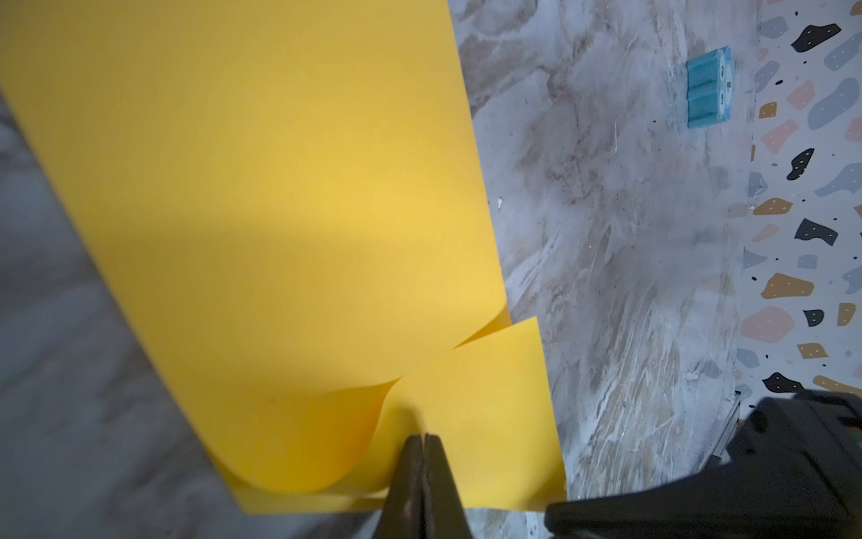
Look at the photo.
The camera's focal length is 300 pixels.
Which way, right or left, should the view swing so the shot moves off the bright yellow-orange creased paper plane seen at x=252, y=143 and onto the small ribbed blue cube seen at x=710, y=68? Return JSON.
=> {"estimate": "right"}
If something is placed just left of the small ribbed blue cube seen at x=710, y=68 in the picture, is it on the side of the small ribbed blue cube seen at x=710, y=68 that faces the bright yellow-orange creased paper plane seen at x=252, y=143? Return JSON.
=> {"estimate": "yes"}
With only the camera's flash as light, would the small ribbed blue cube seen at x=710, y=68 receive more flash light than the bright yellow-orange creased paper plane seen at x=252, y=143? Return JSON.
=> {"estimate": "no"}
